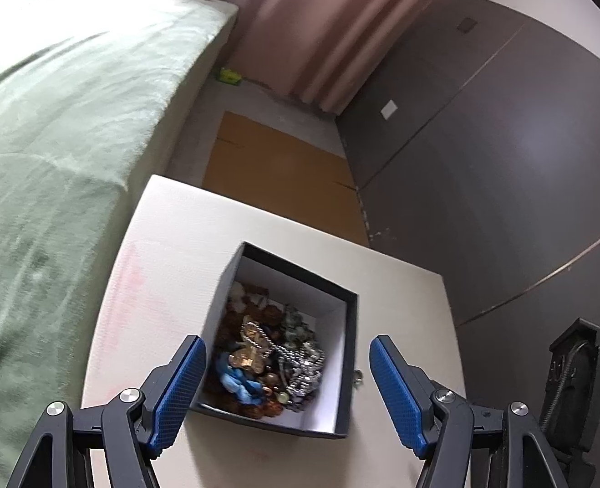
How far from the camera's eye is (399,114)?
1111 millimetres

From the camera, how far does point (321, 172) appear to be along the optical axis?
122.7 centimetres

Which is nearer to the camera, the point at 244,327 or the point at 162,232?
the point at 244,327

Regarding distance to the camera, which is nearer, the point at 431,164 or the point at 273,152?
the point at 431,164

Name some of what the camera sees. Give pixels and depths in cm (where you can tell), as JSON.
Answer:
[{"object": "black open box", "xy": [343, 358], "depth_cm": 19.6}, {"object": "white table", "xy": [202, 239], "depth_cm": 24.0}, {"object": "green blanket", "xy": [33, 152]}]

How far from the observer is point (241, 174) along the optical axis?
0.969 m

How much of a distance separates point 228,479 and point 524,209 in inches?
32.24

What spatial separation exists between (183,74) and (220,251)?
37.3cm

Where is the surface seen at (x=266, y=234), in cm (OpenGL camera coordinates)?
(-3.4, 0.9, -28.3)

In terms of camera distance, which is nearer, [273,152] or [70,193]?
[70,193]

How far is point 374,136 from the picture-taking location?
1245mm

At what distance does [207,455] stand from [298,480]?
0.255 feet

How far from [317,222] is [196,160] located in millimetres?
484

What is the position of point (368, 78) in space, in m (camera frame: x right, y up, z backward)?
(0.400, 0.956, -1.379)

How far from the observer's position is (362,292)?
0.310 m

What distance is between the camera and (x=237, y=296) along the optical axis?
0.214m

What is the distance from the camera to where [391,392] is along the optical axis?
0.086m

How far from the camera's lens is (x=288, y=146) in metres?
1.218
